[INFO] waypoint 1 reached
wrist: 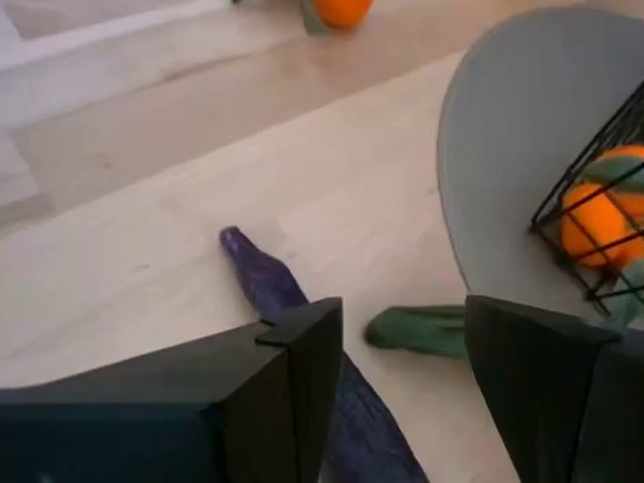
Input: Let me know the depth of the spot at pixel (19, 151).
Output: Roughly 7.9 inches
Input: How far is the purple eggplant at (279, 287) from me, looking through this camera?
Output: Roughly 7.7 inches
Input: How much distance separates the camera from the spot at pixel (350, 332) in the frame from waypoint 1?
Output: Roughly 8.2 inches
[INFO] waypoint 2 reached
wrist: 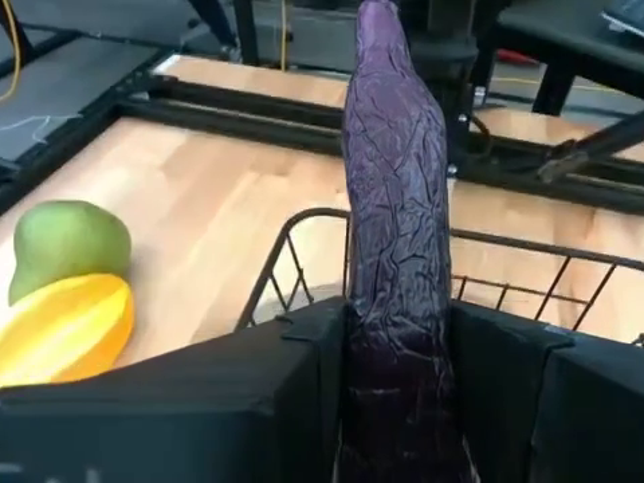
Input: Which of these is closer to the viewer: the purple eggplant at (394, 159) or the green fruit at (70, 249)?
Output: The purple eggplant
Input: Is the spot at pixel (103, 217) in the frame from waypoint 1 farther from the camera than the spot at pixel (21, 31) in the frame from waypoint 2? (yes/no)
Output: No
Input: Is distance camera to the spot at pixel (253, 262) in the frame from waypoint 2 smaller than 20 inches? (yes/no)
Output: Yes
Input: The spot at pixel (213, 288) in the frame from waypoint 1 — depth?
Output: Roughly 7.9 inches
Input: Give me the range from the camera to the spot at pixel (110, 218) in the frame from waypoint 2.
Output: Roughly 14.5 inches
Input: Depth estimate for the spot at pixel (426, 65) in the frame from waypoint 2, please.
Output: Roughly 15.2 inches
